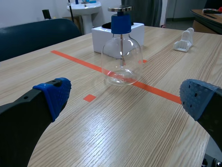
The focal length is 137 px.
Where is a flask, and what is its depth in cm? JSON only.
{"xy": [121, 59], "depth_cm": 27.0}
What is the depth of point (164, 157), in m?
0.17
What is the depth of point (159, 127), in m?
0.21
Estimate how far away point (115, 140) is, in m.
0.20
